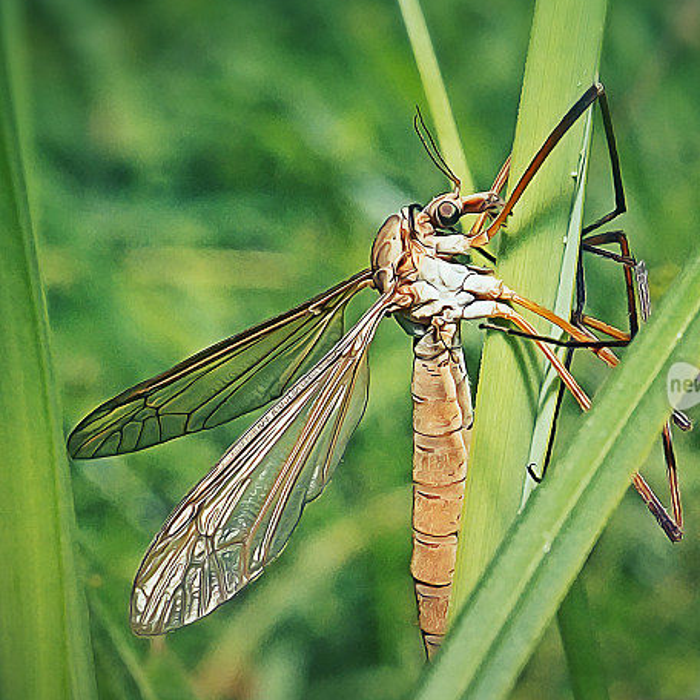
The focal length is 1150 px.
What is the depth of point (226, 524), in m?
0.065
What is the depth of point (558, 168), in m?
0.053
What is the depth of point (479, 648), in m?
0.043
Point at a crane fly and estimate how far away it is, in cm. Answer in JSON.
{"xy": [338, 396], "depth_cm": 6.8}
